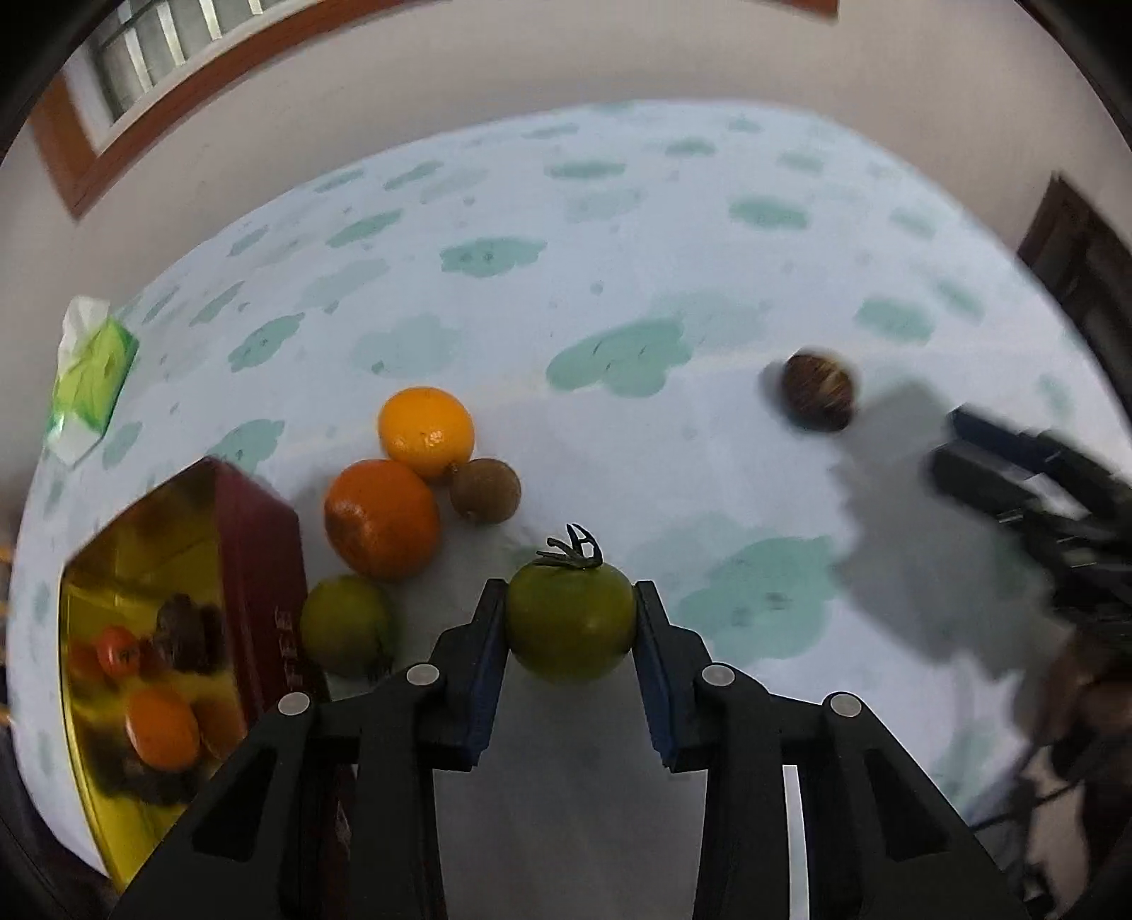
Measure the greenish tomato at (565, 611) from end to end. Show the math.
Actual size ≈ 3.5 cm
Edges: (525, 565), (614, 666)
Size in pixels = √((614 - 525)² + (666 - 565)²) = 135 px
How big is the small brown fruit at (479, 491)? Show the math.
Actual size ≈ 2.5 cm
Edges: (449, 491), (521, 491)
Size in pixels = 521 - 449 = 72 px
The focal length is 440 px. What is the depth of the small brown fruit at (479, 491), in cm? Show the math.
Depth = focal length · actual size / size in pixels = 440 · 2.5 / 72 = 15.3 cm
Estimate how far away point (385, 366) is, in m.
0.203
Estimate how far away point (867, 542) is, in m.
0.144
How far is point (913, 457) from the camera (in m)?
0.158
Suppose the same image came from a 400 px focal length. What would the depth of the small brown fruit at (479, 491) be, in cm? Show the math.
Depth = focal length · actual size / size in pixels = 400 · 2.5 / 72 = 13.9 cm
